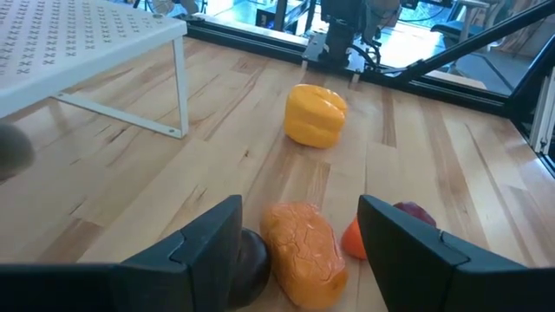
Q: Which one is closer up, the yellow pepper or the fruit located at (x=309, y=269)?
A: Should be the fruit.
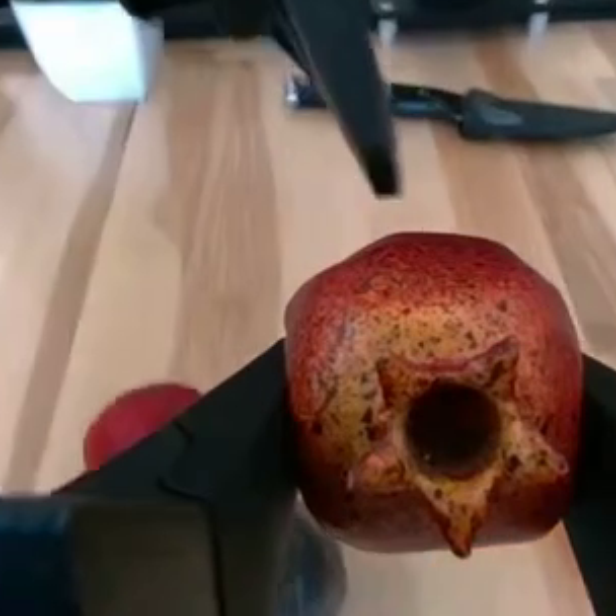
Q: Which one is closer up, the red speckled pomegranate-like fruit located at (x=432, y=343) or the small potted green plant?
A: Should be the red speckled pomegranate-like fruit.
